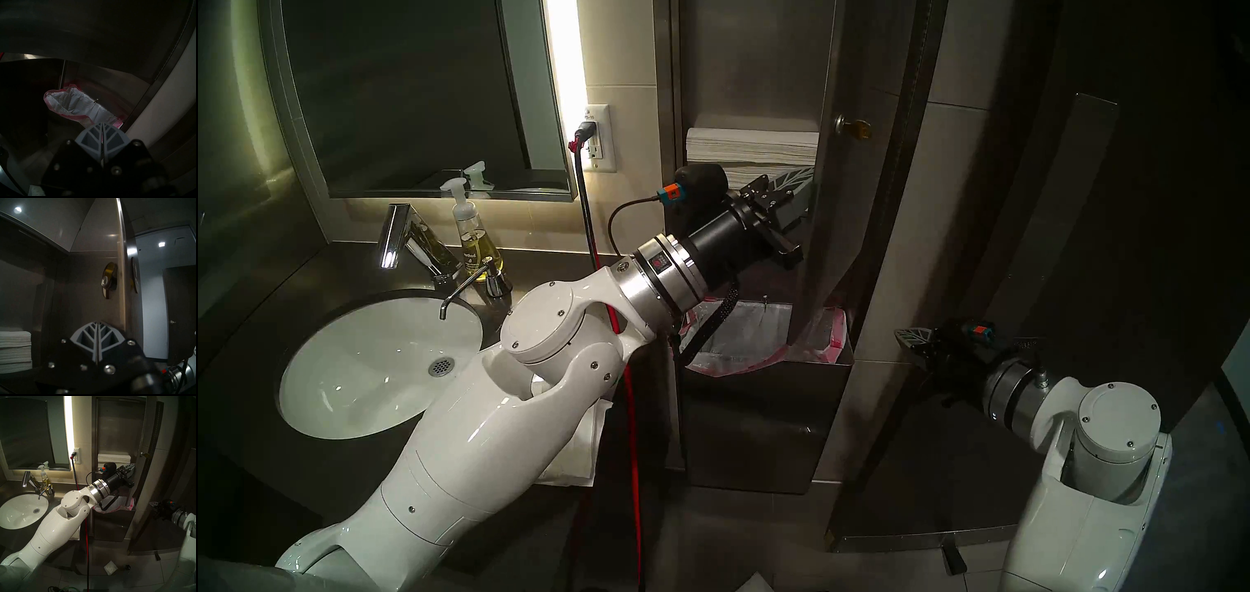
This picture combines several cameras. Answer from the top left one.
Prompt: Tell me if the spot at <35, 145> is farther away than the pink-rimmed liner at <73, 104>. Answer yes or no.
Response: Yes.

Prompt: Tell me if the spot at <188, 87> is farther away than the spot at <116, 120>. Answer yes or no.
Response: No.

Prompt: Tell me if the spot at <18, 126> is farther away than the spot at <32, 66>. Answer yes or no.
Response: Yes.

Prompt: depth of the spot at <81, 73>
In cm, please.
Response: 55.1 cm.

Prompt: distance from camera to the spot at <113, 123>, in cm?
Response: 50.5 cm.

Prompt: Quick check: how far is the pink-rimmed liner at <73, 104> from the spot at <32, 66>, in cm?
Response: 32.6 cm.

